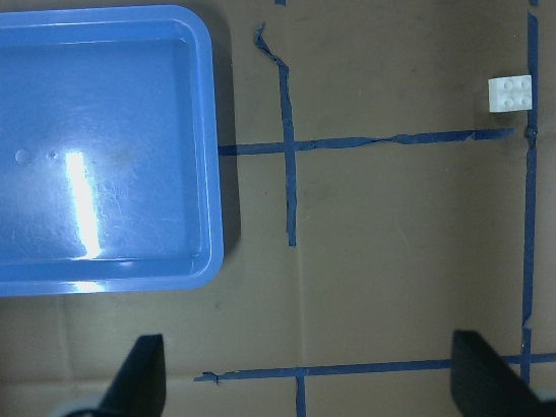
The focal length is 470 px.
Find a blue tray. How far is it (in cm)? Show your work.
Location: (146, 81)
Edge pixels: (72, 10), (84, 293)
Apparent size = √((84 - 72)² + (293 - 10)²) = 283 px
Physical size ≈ 26.6 cm
Distance = focal length · physical size / apparent size = 470 · 26.6 / 283 = 44.2 cm
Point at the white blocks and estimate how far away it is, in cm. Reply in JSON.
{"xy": [509, 94], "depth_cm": 43.5}
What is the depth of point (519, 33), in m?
0.446
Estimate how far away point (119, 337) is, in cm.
49.4
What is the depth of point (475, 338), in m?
0.137
